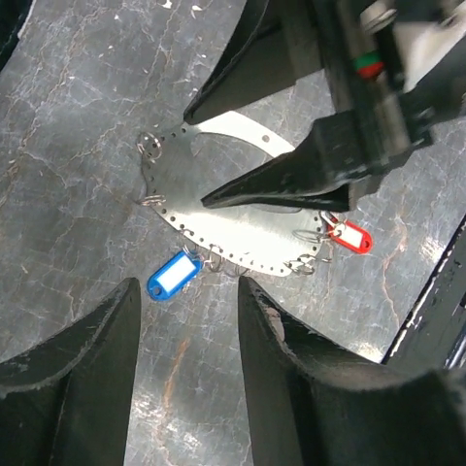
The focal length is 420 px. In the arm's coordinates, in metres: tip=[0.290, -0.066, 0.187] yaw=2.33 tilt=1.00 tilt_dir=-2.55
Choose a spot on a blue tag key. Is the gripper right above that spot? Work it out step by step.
Blue tag key: pixel (173, 276)
Spot straight below the gripper: (131, 281)
Error right in the picture: about 0.032 m
Error up in the picture: about 0.004 m
Picture right, in the arm's axes = (cos(yaw), sin(yaw)) = (cos(2.33), sin(2.33)) = (-0.688, 0.725)
Picture up, in the arm's axes = (-sin(yaw), cos(yaw)) = (-0.725, -0.688)
Move = error right * picture right + error up * picture up = 0.032 * (-0.688, 0.725) + 0.004 * (-0.725, -0.688) = (-0.025, 0.020) m
New position = tip + move = (0.290, -0.066) + (-0.025, 0.020) = (0.265, -0.046) m
Distance to move = sqrt((-0.025)^2 + 0.020^2) = 0.032 m
Lined up (within 0.02 m)? 0.032 >= 0.02, so no
